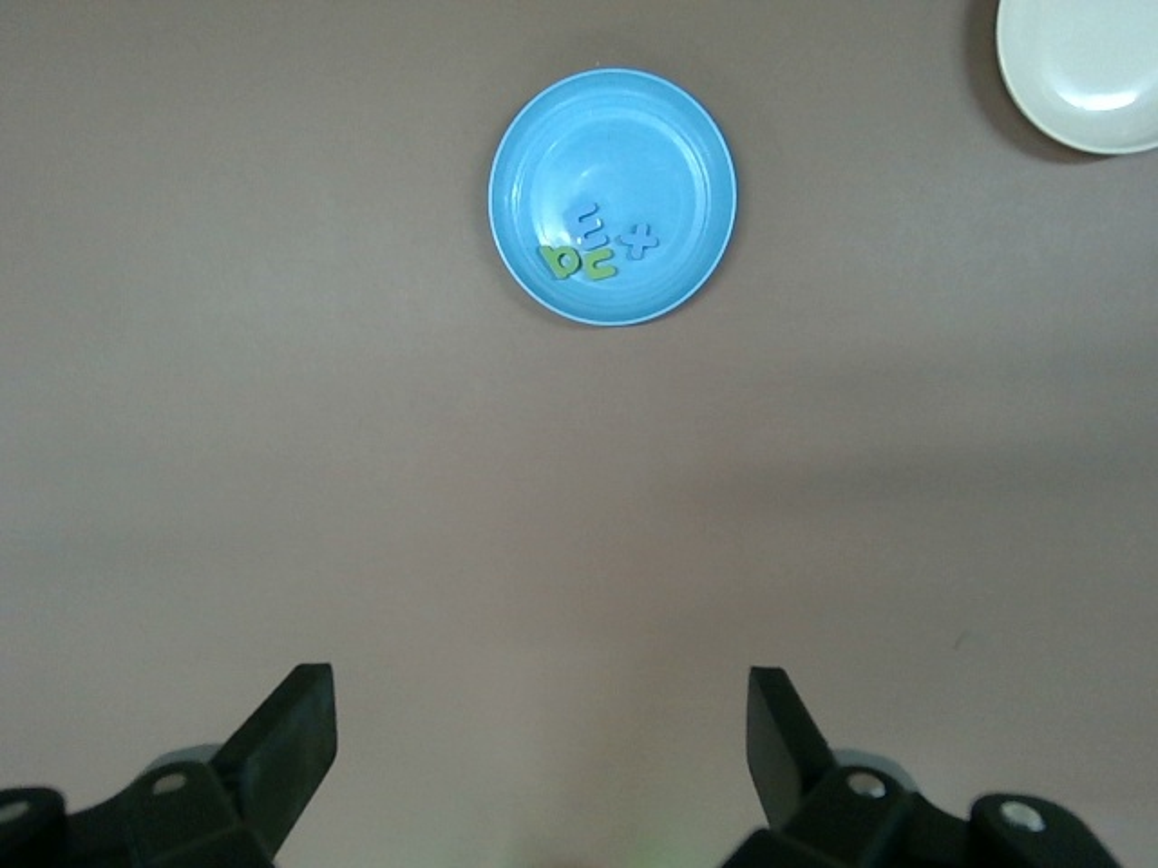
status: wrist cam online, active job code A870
Give the depth of the cream plate near (1082,71) relative to the camera. Tell me briefly. -> Around 0.55 metres.
For my lab report, what is the width of the blue plate near (614,136)? Tell me briefly. -> It's about 0.20 metres across.
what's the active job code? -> The active job code is A870.
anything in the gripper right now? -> No, it's empty.
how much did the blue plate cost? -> I can't tell the plate's price from a photo.
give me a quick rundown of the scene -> A blue plate with a few small green and blue letter-like pieces sits on a plain beige-grey surface. Part of a pale, glossy dish shows in the top right corner. Two black gripper fingers come in from the bottom corners.
